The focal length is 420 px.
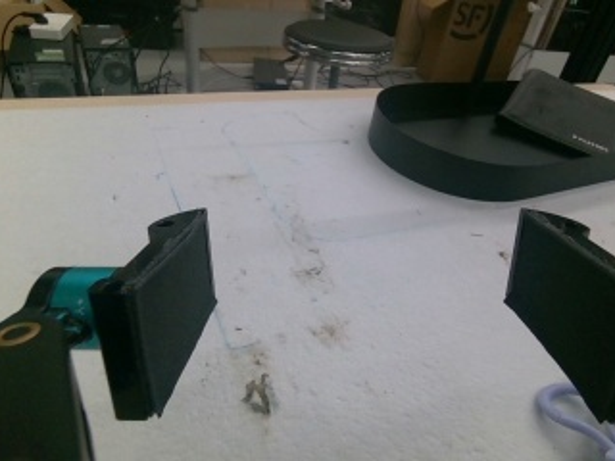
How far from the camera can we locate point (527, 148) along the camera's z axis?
0.380m

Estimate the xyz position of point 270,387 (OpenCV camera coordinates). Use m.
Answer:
(-0.015, 0.062, 0.165)

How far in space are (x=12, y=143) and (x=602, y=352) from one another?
0.342m

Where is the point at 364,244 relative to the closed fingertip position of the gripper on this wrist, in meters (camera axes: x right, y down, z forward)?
(0.019, 0.001, 0.129)

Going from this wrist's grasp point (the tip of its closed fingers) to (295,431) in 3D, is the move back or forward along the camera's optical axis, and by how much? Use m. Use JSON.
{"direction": "forward", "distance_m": 0.039}

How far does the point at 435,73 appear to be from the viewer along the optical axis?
255.2 cm

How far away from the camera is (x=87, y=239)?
8.72 inches

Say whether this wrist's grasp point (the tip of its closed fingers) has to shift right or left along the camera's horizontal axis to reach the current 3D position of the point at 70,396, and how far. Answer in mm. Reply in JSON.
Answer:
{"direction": "left", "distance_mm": 43}

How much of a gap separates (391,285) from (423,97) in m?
0.251

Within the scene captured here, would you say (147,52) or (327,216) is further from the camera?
(147,52)

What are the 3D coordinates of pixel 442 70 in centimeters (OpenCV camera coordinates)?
(83.4, -98.7, 252.2)

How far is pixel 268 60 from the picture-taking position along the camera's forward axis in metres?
2.311

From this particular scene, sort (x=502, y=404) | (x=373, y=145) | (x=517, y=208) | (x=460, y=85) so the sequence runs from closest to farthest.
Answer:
(x=502, y=404)
(x=517, y=208)
(x=373, y=145)
(x=460, y=85)

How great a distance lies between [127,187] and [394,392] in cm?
19.7

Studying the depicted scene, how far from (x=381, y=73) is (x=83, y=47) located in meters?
1.801

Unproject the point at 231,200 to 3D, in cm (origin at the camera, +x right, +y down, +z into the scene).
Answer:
(-4.7, -1.9, 26.2)

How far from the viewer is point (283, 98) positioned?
0.408 metres

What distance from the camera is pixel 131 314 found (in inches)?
2.68

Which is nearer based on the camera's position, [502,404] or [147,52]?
[502,404]

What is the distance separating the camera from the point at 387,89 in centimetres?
36.8

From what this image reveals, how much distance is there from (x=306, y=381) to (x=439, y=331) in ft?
0.230

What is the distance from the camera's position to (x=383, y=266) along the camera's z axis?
22.8cm

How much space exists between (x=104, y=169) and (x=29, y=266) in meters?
0.091

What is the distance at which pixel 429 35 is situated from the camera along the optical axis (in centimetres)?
264.3

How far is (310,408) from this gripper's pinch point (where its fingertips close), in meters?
0.077

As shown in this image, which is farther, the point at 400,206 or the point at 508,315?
the point at 400,206

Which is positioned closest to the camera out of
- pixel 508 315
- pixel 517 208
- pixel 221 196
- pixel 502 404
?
pixel 502 404
